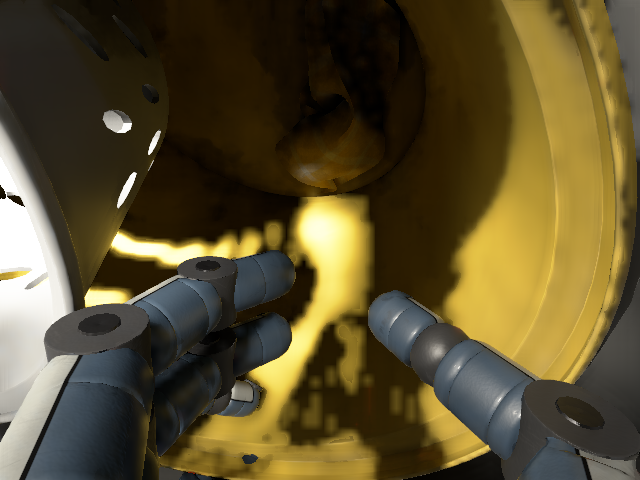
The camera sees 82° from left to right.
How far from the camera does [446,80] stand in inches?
8.17

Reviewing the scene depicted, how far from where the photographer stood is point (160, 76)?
182mm

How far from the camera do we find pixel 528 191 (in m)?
0.111

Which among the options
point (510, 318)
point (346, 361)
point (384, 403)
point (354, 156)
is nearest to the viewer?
point (510, 318)

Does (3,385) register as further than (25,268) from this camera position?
No

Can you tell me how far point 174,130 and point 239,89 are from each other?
0.086m

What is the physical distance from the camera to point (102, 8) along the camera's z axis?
136 mm

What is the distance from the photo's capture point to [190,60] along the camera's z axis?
333mm

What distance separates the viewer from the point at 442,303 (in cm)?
18.1

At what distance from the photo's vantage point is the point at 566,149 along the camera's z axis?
3.32 inches

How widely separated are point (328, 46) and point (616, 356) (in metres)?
0.329

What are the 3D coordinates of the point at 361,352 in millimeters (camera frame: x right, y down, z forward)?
(23, 63, 204)

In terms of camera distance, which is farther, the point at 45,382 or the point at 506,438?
the point at 506,438

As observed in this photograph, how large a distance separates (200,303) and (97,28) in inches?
4.21

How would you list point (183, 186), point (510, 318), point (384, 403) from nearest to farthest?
point (510, 318) → point (384, 403) → point (183, 186)

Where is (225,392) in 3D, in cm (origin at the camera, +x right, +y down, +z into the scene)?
(-2.8, 4.5, 10.9)

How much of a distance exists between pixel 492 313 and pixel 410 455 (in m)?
0.071

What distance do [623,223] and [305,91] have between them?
11.40 inches

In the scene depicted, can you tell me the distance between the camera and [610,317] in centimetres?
9.2

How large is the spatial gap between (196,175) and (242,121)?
0.073 m

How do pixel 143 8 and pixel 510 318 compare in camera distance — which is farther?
pixel 143 8

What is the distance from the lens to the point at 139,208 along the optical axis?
1.020ft

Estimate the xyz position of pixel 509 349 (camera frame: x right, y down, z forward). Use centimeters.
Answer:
(6.5, 3.7, 12.5)
